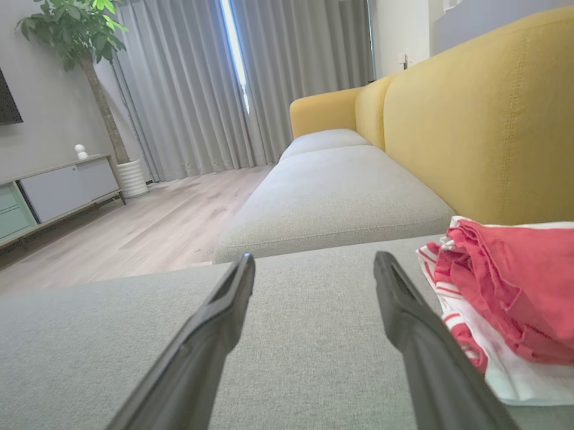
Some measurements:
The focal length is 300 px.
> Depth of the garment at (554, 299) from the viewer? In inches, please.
6.6 in.
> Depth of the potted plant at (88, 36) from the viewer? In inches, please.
111.5 in.
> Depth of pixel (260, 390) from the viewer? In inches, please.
8.7 in.
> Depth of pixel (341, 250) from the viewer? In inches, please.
17.7 in.
